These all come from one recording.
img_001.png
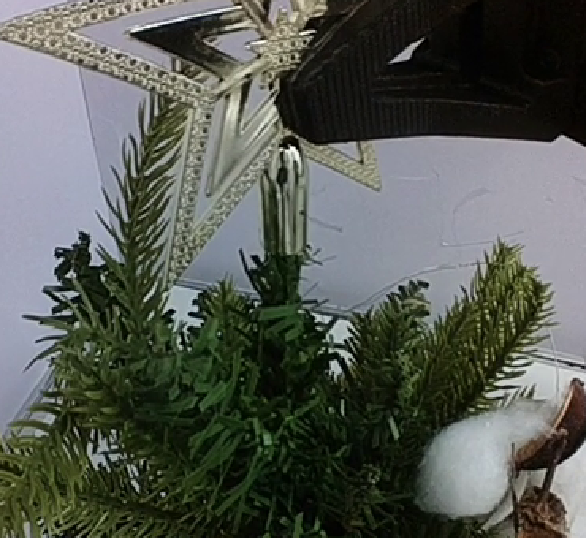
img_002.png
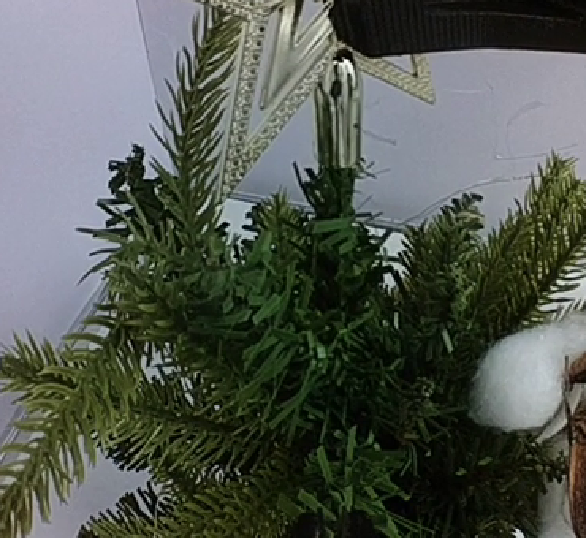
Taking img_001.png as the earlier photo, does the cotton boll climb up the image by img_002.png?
yes
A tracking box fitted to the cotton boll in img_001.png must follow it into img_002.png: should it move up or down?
up
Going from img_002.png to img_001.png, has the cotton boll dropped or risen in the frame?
dropped
